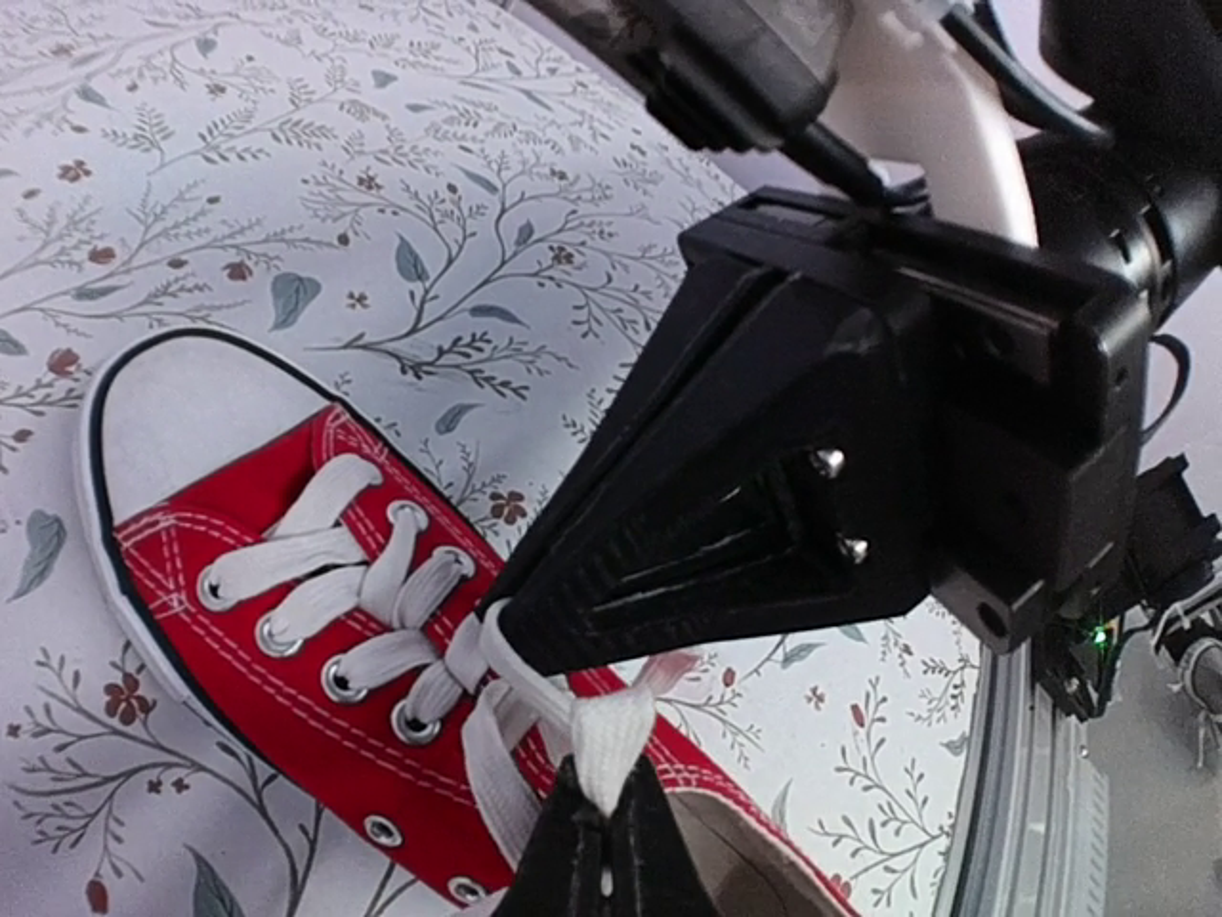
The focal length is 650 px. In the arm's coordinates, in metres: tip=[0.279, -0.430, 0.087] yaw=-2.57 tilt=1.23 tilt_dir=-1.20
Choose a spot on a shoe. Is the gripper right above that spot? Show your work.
Shoe: at (294, 581)
Going straight down, the gripper lands at: (452, 830)
Gap right in the picture ≈ -0.054 m
Gap up in the picture ≈ 0.037 m
Picture right, in the arm's axes = (cos(yaw), sin(yaw)) = (cos(-2.57), sin(-2.57)) = (-0.841, -0.541)
Picture up, in the arm's axes = (-sin(yaw), cos(yaw)) = (0.541, -0.841)
Move = gap right × picture right + gap up × picture up = -0.054 × (-0.841, -0.541) + 0.037 × (0.541, -0.841) = (0.065, -0.002) m
New position = tip + move = (0.279, -0.430) + (0.065, -0.002) = (0.344, -0.432) m
Distance to move = √(0.065² + (-0.002)²) = 0.065 m
Lined up (within 0.02 m)? 0.065 ≥ 0.02, so no
